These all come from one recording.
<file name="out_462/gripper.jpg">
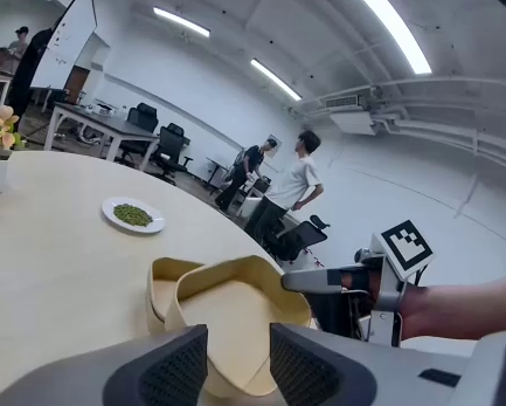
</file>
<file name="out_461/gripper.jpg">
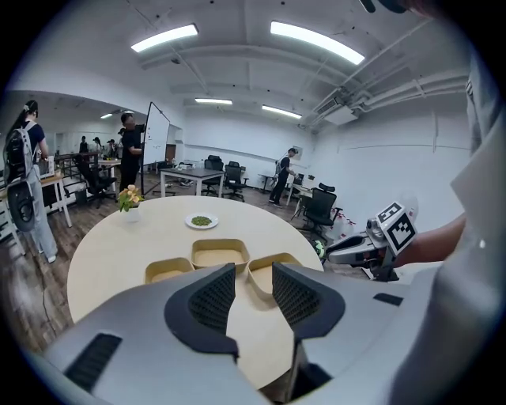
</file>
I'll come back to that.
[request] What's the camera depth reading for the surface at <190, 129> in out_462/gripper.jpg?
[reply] It's about 451 cm away.
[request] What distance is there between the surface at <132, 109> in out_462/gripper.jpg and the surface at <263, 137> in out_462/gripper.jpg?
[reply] Around 340 cm, point to point.
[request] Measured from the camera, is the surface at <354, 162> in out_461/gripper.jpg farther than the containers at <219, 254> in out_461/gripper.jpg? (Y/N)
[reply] Y
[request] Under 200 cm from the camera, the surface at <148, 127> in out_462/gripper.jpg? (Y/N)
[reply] N
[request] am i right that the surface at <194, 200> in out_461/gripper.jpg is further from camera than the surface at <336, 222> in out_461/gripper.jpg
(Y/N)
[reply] N
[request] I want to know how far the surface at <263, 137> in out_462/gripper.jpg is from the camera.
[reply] About 506 cm.
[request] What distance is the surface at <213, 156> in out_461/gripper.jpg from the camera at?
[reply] Estimated at 340 cm.
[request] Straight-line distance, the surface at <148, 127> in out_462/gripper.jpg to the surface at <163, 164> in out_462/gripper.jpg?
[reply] Just about 79 cm.
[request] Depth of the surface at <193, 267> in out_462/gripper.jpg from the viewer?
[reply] Roughly 29 cm.
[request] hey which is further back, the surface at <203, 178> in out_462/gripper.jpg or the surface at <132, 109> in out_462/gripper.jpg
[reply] Farther: the surface at <203, 178> in out_462/gripper.jpg
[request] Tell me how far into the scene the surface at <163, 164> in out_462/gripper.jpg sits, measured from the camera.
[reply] 288 cm, roughly.
